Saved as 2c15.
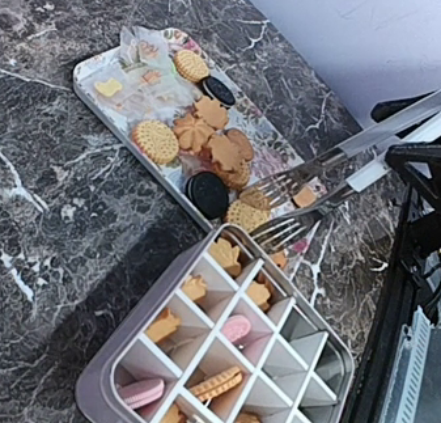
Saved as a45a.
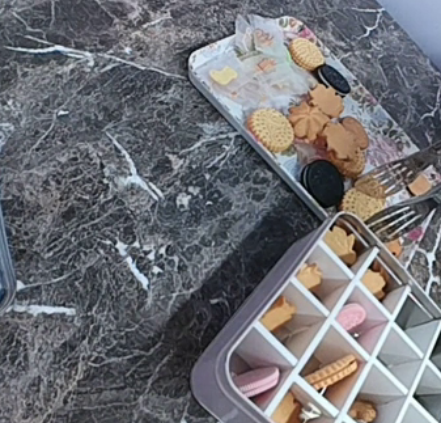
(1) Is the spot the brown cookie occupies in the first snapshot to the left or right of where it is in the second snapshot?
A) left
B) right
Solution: A) left
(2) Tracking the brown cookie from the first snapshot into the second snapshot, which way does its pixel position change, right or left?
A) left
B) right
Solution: B) right
